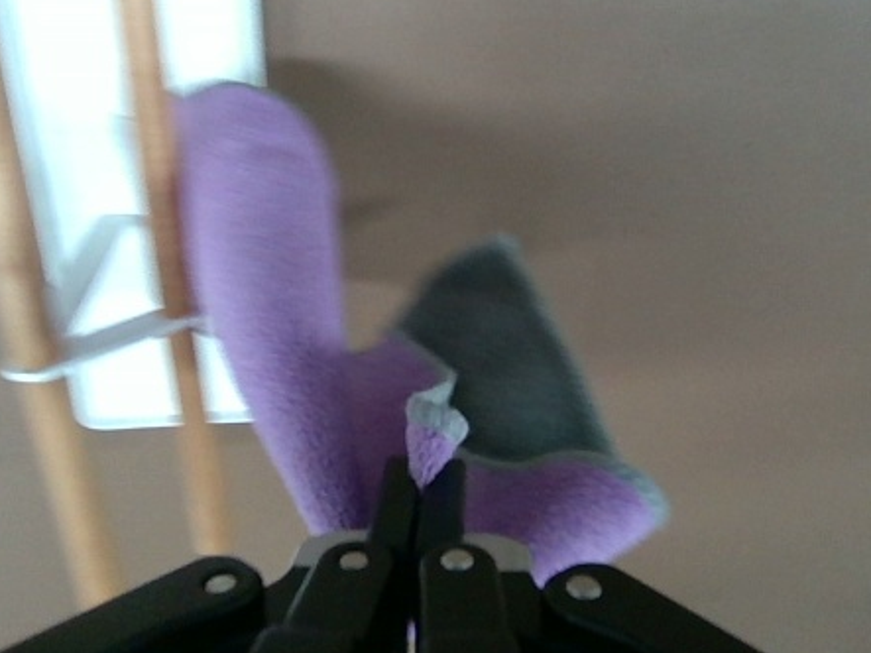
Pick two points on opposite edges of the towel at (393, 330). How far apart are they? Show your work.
Physical size ≈ 9.0 cm
Edges: (253, 412), (520, 257)
Size in the image = √((520 - 253)² + (412 - 257)²) = 309 px
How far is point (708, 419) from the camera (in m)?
0.48
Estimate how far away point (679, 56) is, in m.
0.38
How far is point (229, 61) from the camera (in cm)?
33.8
